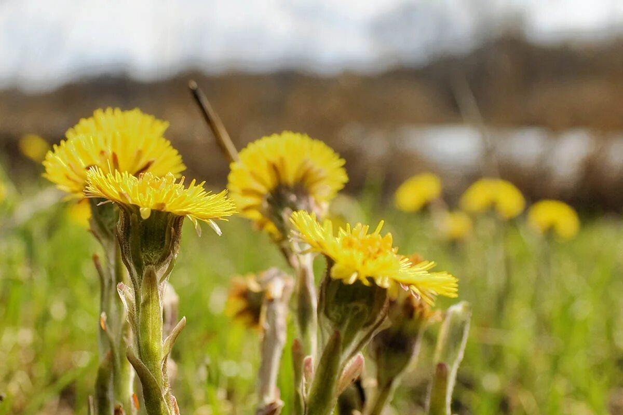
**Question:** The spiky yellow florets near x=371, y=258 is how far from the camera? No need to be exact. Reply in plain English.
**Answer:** Measured from the camera, the spiky yellow florets near x=371, y=258 is 6 inches away.

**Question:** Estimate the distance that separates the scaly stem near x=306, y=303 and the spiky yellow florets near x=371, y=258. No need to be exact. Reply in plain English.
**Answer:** The vector from the scaly stem near x=306, y=303 to the spiky yellow florets near x=371, y=258 has a length of 1 inch.

